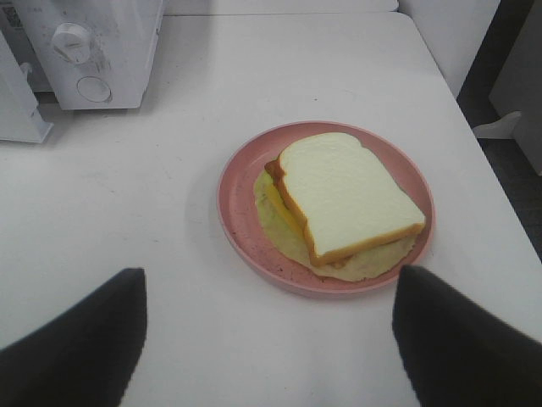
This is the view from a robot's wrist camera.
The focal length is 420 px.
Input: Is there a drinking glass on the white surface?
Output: No
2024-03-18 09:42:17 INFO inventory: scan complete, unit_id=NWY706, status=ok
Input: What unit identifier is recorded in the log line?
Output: NWY706
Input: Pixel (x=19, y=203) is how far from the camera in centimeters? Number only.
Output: 43.9
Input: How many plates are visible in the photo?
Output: One
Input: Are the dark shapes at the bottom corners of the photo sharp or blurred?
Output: Blurred
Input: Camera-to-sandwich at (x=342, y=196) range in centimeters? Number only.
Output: 38.4
